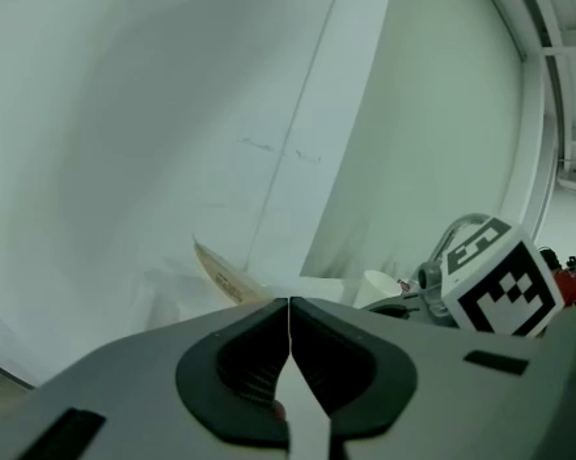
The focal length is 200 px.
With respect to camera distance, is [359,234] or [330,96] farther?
[359,234]

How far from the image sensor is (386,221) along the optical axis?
22.54 inches

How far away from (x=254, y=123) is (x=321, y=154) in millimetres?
105

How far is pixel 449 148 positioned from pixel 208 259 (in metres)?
0.798

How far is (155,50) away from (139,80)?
4.2 centimetres

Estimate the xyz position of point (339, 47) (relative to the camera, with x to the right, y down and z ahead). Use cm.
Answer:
(7.6, -26.5, 21.3)

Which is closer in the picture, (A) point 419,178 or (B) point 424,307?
(B) point 424,307

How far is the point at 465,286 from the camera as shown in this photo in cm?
8.5

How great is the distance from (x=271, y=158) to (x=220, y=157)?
0.219 feet

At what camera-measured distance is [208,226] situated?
260 millimetres

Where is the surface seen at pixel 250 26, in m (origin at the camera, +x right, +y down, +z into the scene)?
(-0.049, -0.254, 0.172)

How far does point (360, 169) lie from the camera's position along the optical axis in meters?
0.473

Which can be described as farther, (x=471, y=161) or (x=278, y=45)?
(x=471, y=161)

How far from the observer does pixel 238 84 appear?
0.658ft

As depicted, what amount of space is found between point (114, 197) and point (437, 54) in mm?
932

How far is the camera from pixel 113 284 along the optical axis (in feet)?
0.784

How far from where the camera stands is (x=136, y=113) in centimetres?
17.6

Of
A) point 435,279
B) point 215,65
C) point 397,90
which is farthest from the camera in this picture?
point 397,90

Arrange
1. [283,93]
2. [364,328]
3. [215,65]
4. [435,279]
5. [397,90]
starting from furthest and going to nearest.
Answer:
[397,90] > [283,93] > [215,65] > [435,279] > [364,328]

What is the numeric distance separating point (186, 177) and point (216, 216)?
0.213 feet

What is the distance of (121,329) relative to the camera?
0.210m

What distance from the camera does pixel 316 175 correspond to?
0.281 metres

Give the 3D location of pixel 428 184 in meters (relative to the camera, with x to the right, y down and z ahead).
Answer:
(0.472, -0.143, 0.567)
